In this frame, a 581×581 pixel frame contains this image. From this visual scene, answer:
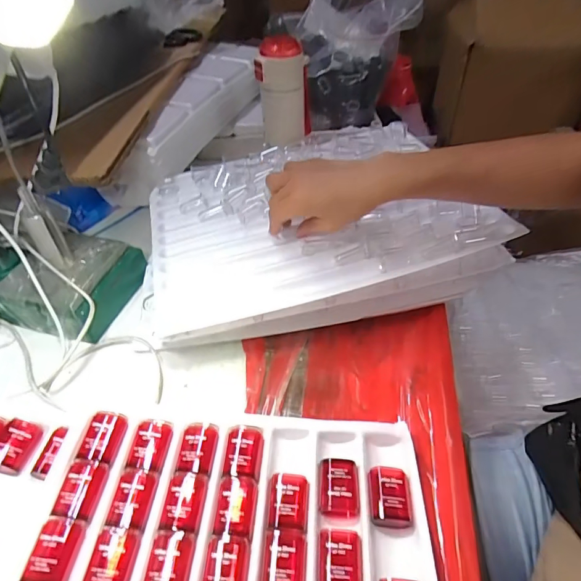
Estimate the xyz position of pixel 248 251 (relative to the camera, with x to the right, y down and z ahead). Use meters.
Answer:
(-0.048, -0.045, 0.464)

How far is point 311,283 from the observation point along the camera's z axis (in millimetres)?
418

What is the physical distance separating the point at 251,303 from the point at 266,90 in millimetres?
351

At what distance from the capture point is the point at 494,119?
1.286 m

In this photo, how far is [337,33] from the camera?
2.144 feet

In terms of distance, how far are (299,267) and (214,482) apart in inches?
8.60

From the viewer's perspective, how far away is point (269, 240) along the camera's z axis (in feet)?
1.532

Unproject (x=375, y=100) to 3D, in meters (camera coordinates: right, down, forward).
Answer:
(0.158, -0.354, 0.760)

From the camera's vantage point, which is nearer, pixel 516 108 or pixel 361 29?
pixel 361 29

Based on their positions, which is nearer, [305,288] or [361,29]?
[305,288]

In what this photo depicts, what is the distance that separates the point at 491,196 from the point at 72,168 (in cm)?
55.4

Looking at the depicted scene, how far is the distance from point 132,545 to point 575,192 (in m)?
0.473

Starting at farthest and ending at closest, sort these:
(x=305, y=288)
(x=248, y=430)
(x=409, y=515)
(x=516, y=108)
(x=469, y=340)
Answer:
(x=516, y=108)
(x=469, y=340)
(x=305, y=288)
(x=248, y=430)
(x=409, y=515)

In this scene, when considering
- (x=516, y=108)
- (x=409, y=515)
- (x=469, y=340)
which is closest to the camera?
(x=409, y=515)

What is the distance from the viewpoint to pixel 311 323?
44.2 cm

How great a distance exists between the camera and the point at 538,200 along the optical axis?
386 millimetres

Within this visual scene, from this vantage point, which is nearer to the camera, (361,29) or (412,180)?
(412,180)

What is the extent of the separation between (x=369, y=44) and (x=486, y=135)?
86.7 centimetres

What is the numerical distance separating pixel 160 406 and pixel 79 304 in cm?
15.3

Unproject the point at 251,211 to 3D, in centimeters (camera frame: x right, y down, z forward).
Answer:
(-4.7, -9.7, 49.8)

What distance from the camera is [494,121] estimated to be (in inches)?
50.75

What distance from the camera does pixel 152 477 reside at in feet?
1.115

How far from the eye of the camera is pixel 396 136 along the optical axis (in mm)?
612
